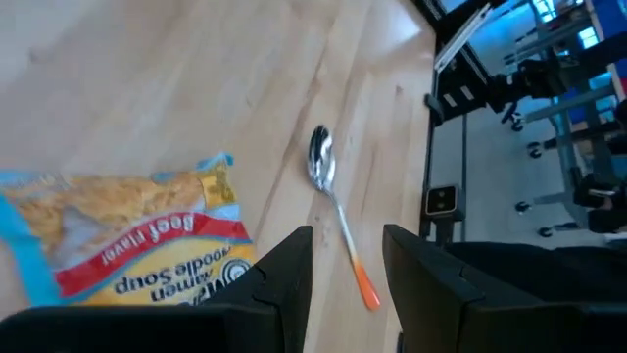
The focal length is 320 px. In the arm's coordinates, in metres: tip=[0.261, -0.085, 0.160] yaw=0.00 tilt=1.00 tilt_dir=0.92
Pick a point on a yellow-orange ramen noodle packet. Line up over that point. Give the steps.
Yellow-orange ramen noodle packet: at (124, 239)
Where the gripper would land: (198, 265)
Gap right in the image ≈ -0.041 m
Gap up in the image ≈ 0.010 m
Image right, in the arm's axes = (cos(yaw), sin(yaw)) = (cos(0.00), sin(0.00)) = (1.000, 0.000)
Image up, in the arm's axes = (-sin(yaw), cos(yaw)) = (0.000, 1.000)
Move = gap right × image right + gap up × image up = -0.041 × (1.000, 0.000) + 0.010 × (0.000, 1.000) = (-0.041, 0.010) m
Goal = tip + move = (0.261, -0.085) + (-0.041, 0.010) = (0.220, -0.075) m
Length of the move = √((-0.041)² + 0.010²) = 0.042 m
Lined up before the move (within 0.02 m)? 0.042 ≥ 0.02, so no
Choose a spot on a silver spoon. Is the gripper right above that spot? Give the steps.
Silver spoon: at (320, 165)
Where the gripper would land: (198, 265)
Gap right in the image ≈ 0.126 m
Gap up in the image ≈ 0.113 m
Image right, in the arm's axes = (cos(yaw), sin(yaw)) = (cos(0.00), sin(0.00)) = (1.000, 0.000)
Image up, in the arm's axes = (-sin(yaw), cos(yaw)) = (0.000, 1.000)
Move = gap right × image right + gap up × image up = 0.126 × (1.000, 0.000) + 0.113 × (0.000, 1.000) = (0.126, 0.113) m
Goal = tip + move = (0.261, -0.085) + (0.126, 0.113) = (0.387, 0.028) m
Length of the move = √(0.126² + 0.113²) = 0.169 m
Lined up (within 0.02 m)? 0.169 ≥ 0.02, so no
